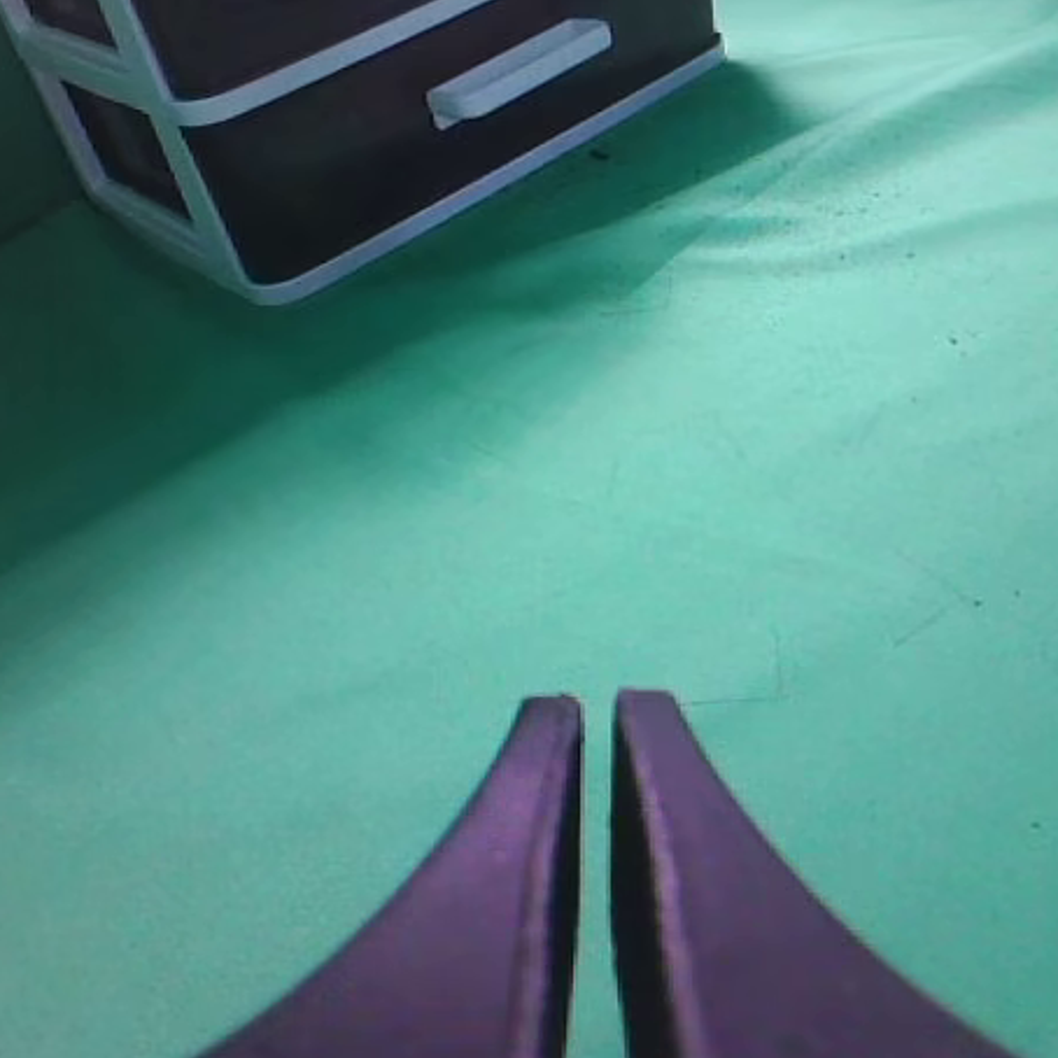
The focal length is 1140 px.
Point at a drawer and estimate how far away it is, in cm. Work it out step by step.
Position in the image: (313, 173)
Opposite edges: (437, 29), (496, 166)
Apparent span = √((496 - 437)² + (166 - 29)²) = 149 px
Physical span ≈ 7.5 cm
Depth = focal length × physical span / apparent span = 1140 × 7.5 / 149 = 57.4 cm
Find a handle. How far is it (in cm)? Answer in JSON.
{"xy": [511, 75], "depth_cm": 56.5}
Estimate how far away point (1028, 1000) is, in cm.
25.3
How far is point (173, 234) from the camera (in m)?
0.597
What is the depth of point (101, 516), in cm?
45.3
